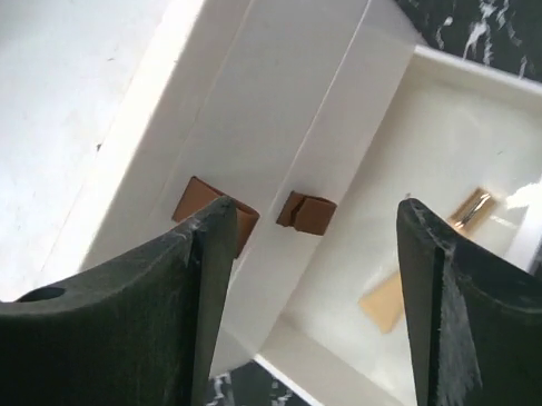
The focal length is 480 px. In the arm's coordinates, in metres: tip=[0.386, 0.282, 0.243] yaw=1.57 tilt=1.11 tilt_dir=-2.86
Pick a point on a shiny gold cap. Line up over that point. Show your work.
Shiny gold cap: at (471, 214)
Where the gripper would land: (480, 221)
Gap right in the image: about -0.006 m
Gap up in the image: about 0.005 m
Image right, in the arm's axes = (cos(yaw), sin(yaw)) = (cos(1.57), sin(1.57)) = (0.001, 1.000)
Image up, in the arm's axes = (-sin(yaw), cos(yaw)) = (-1.000, 0.001)
Move = gap right * image right + gap up * image up = -0.006 * (0.001, 1.000) + 0.005 * (-1.000, 0.001) = (-0.005, -0.006) m
Target = tip + move = (0.386, 0.282) + (-0.005, -0.006) = (0.381, 0.276) m
Length of the move = sqrt((-0.005)^2 + (-0.006)^2) = 0.008 m
Lined up already (within 0.02 m)? 0.008 < 0.02, so yes
